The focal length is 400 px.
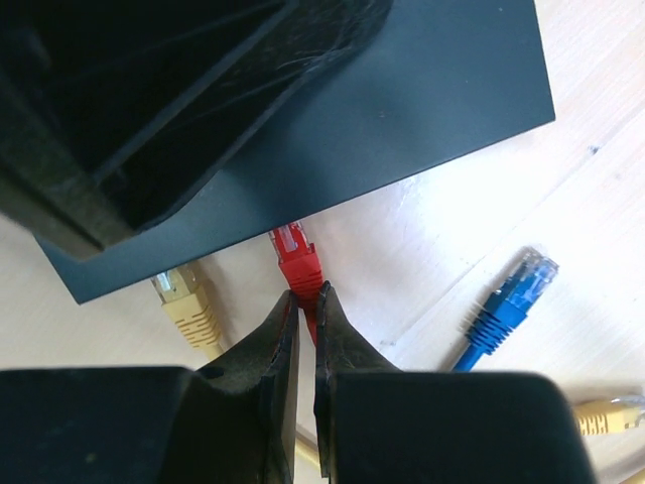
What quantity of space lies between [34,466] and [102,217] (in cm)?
4.3

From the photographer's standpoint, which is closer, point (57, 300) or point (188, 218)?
point (188, 218)

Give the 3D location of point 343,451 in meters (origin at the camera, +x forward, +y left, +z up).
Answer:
(0.030, -0.001, -0.016)

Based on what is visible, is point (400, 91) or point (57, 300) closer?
point (400, 91)

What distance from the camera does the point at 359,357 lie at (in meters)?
0.083

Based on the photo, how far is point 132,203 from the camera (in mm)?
72

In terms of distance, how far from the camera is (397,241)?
0.150 meters

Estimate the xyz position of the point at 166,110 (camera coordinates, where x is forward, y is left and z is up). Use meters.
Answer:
(0.066, 0.026, 0.022)

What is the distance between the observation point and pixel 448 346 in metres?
0.166

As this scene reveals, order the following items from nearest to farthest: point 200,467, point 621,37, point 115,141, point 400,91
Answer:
point 200,467
point 115,141
point 400,91
point 621,37

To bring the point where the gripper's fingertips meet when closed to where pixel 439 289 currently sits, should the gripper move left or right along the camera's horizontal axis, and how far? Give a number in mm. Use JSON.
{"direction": "right", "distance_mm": 51}

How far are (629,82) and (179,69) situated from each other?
15.1cm

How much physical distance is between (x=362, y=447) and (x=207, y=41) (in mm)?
63

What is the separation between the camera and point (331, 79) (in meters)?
0.107

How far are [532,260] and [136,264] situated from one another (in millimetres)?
142

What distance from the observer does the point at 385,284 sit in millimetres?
155

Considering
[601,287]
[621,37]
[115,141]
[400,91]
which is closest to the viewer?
[115,141]

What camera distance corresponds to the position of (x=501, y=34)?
0.106 metres

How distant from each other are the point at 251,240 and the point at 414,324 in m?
0.073

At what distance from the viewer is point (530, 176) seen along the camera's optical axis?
0.145m

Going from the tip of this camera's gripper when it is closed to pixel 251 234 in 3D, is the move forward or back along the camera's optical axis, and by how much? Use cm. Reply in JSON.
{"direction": "back", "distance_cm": 2.6}

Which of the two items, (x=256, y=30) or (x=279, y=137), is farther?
(x=279, y=137)

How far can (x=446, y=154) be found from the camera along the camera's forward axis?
0.117 meters

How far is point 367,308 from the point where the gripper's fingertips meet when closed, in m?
0.025

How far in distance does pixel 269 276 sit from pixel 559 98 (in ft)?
0.399

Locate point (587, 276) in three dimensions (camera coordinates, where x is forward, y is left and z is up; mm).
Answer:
(159, -106, -13)

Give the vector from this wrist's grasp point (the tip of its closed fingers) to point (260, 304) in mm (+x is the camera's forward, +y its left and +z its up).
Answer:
(6, 20, -4)
